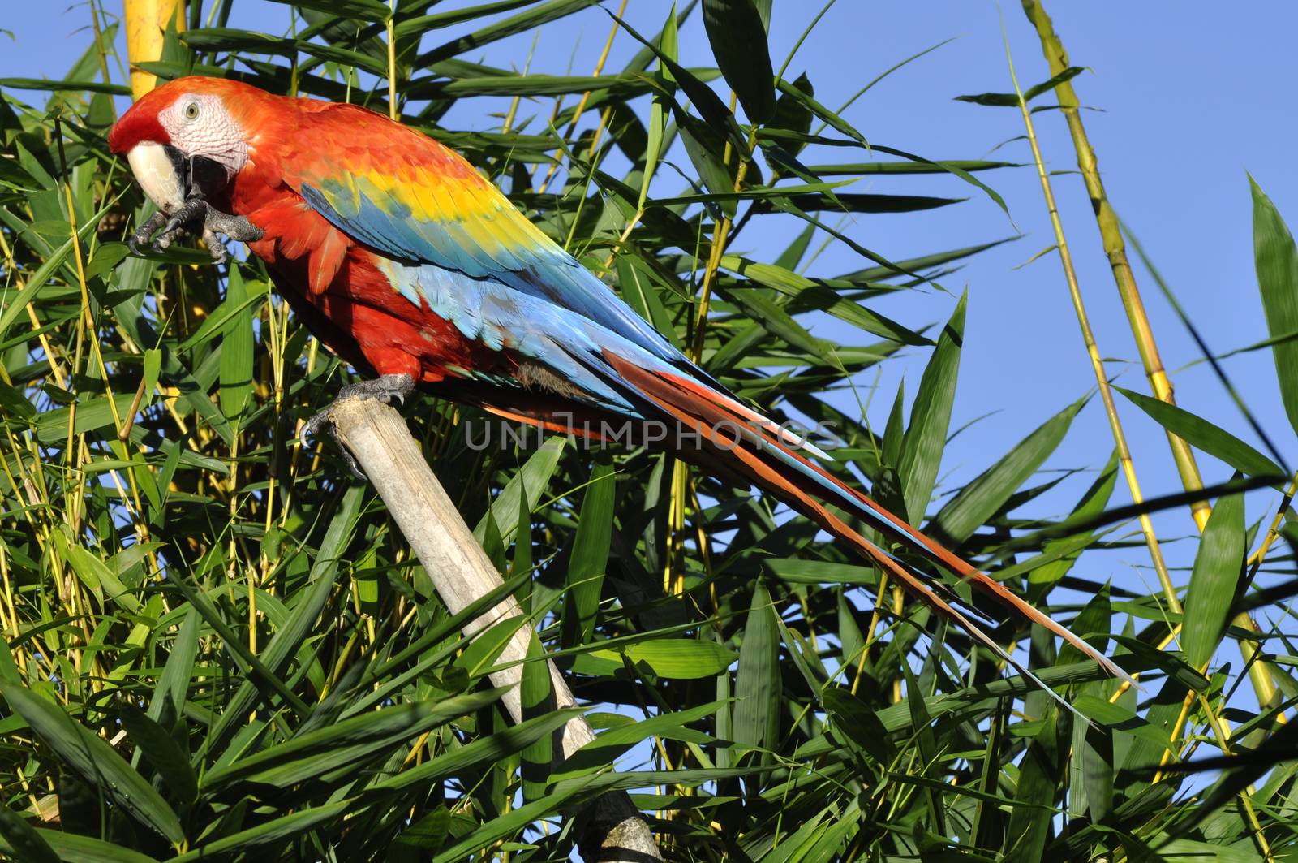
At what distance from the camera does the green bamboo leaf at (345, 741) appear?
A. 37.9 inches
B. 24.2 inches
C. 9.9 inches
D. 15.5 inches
A
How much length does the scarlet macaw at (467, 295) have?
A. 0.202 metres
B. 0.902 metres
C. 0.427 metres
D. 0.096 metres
B
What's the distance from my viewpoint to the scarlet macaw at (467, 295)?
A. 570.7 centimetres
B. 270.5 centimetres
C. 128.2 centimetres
C
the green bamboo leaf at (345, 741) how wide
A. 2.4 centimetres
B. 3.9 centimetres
A
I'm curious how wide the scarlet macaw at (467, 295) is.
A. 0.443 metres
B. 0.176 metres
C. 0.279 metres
B
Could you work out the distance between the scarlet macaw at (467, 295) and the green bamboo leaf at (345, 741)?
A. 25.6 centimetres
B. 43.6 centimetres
B
